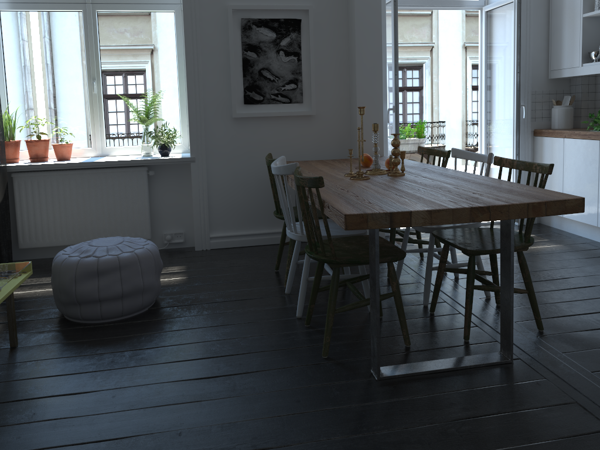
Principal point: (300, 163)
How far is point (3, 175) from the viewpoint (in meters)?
3.79

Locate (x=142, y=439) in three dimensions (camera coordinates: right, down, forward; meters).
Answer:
(-0.54, 0.95, 1.77)

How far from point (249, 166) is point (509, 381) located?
2664 millimetres

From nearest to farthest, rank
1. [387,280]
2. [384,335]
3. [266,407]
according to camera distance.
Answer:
[266,407] → [384,335] → [387,280]

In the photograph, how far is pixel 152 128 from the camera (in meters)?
4.56

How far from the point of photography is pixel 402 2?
4.87 meters

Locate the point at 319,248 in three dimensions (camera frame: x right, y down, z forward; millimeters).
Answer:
(92, 410, 2498)

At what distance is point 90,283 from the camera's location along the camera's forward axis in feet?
8.98

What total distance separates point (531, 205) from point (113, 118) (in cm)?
356

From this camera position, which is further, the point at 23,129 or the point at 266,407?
the point at 23,129

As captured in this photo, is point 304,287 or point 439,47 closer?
point 304,287

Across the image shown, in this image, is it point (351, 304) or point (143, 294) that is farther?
point (143, 294)

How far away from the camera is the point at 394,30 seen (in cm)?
428

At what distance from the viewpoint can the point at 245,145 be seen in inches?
167

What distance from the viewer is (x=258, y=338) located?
2.54 meters

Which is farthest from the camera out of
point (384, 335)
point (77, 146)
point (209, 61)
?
point (77, 146)

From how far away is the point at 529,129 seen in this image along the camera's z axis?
15.3 feet

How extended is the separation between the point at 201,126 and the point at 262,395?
2.52m

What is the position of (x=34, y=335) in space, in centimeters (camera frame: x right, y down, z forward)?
(-137, 88, 265)

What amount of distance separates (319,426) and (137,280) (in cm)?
143

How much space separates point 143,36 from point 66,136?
1.09 m

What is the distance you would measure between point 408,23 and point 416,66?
1.10m

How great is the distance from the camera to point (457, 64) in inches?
524
